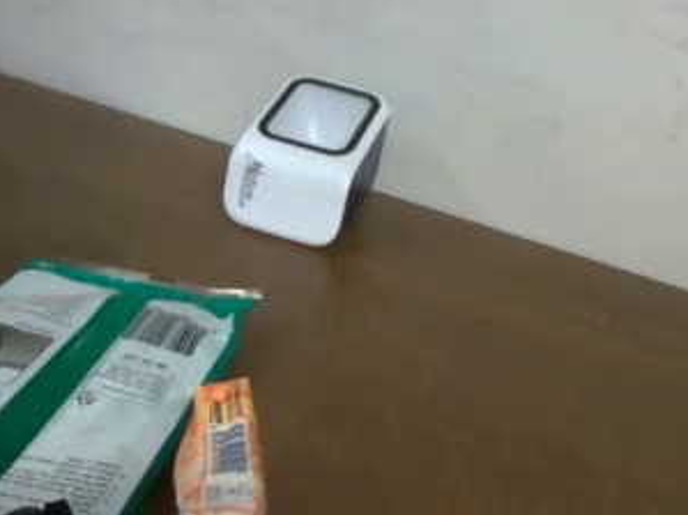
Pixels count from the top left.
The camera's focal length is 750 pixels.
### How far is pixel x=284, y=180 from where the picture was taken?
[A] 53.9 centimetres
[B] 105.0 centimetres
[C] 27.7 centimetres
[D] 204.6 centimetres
[A] 53.9 centimetres

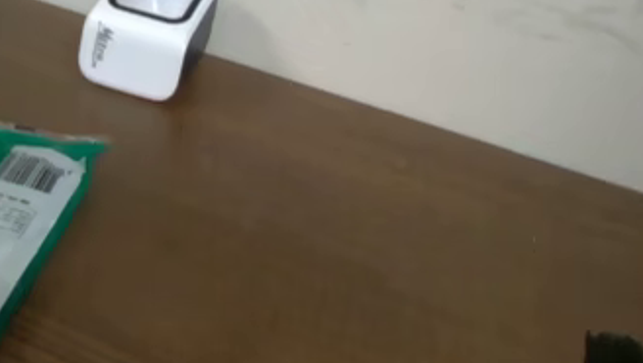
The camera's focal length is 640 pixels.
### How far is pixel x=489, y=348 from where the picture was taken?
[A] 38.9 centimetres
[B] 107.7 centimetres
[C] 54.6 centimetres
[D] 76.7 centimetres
[A] 38.9 centimetres

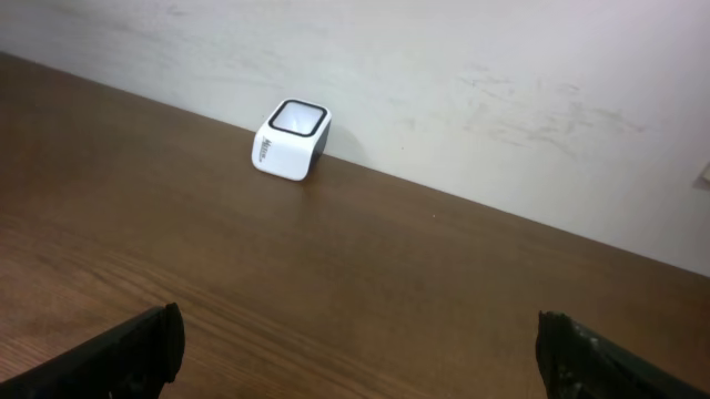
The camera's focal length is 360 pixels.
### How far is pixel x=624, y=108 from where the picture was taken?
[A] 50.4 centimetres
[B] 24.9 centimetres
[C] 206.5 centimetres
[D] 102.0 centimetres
[A] 50.4 centimetres

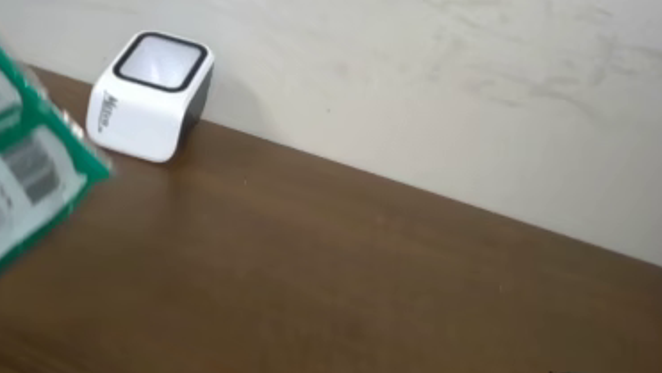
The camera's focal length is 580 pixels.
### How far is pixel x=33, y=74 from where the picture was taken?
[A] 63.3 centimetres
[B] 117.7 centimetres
[A] 63.3 centimetres

